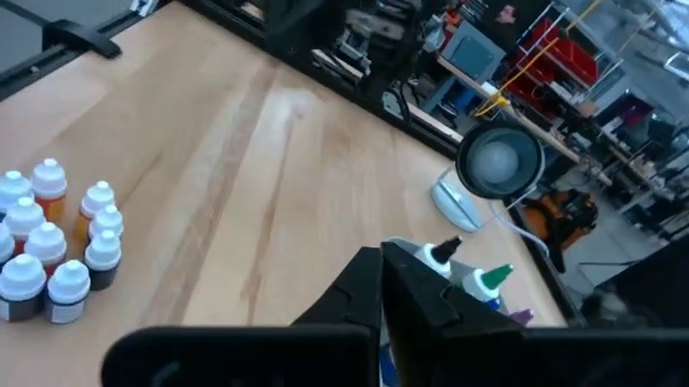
Judging by depth only, is the spot at pixel x=421, y=372 nearer to the viewer than the spot at pixel x=151, y=367? Answer: no
Guess how far the spot at pixel x=396, y=72 is from the lens. (in cm) Answer: 64
Give me the depth of the spot at pixel x=652, y=103. (in cm) Answer: 423
hey which is further back, the spot at pixel x=671, y=184 or the spot at pixel x=461, y=258 Answer: spot at pixel x=671, y=184
what is distance of the spot at pixel x=177, y=212 to the camera
(in cm) Answer: 29
